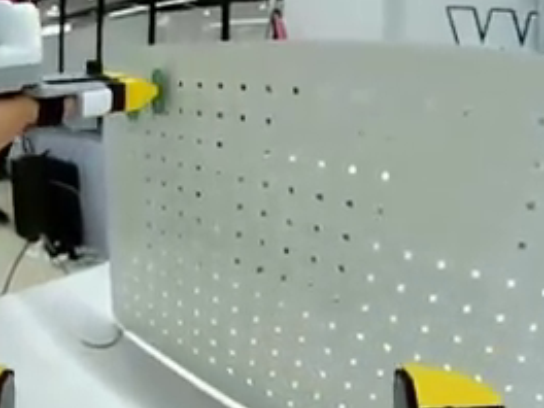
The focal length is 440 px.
- viewer distance to the spot at (299, 254): 352mm.
- nearer to lens (the spot at (69, 248) / the spot at (268, 122)): The spot at (268, 122).
- depth excess of the spot at (524, 19) over the spot at (316, 89): 1776mm.
- depth at the spot at (435, 345): 292mm.
